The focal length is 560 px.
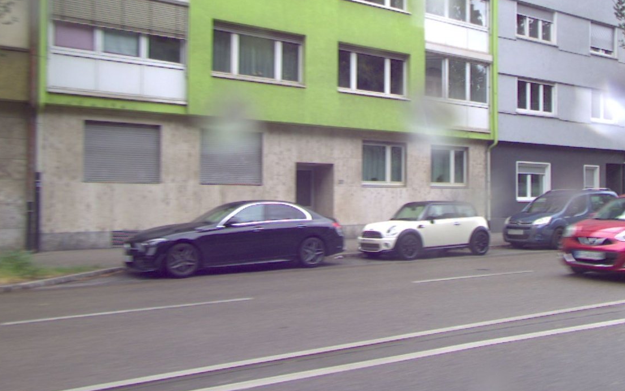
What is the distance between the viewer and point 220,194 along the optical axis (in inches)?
630

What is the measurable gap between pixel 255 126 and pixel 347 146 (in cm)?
328

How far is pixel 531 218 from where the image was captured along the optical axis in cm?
1632

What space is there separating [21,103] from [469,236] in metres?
11.5

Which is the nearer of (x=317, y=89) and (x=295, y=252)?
(x=295, y=252)

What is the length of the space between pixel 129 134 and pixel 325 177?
6.23 meters

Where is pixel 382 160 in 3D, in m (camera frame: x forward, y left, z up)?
(19.06, -2.43, 1.17)

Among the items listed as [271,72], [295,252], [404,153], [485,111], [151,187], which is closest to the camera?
[295,252]

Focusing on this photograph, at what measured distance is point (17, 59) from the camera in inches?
520

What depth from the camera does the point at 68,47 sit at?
45.3 feet

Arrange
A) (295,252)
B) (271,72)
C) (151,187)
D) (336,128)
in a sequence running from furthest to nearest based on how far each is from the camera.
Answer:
(336,128)
(271,72)
(151,187)
(295,252)

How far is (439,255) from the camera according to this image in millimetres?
14243

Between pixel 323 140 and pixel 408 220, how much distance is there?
4.82 m

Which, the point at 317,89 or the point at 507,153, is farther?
the point at 507,153

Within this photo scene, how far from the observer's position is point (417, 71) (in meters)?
19.1

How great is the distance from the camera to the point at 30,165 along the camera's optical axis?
537 inches

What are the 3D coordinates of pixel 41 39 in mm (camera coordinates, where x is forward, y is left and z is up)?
(13430, 6386, 3541)

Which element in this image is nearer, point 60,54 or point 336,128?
point 60,54

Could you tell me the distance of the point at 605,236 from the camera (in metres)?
9.80

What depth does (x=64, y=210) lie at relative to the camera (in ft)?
46.0

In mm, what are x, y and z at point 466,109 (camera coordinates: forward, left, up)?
(20499, -5775, 3089)

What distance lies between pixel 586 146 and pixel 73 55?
21.0 m

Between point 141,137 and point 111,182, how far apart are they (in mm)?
1369
